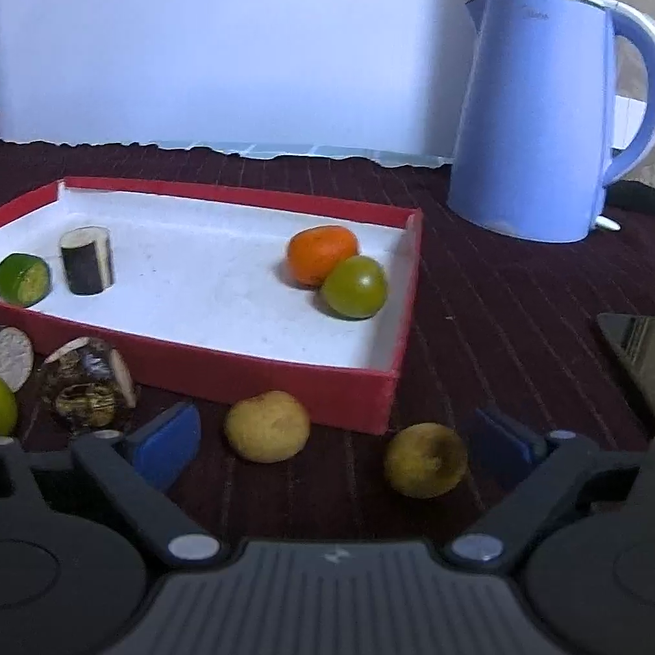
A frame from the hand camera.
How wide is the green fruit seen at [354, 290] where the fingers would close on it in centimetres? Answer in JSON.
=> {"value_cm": 3.5}
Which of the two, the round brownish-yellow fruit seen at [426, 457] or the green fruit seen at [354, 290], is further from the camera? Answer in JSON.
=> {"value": "green fruit"}
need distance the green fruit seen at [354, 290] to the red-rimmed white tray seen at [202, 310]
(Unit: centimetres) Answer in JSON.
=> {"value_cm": 8.7}
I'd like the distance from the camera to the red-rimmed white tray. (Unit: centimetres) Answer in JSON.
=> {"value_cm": 26.8}
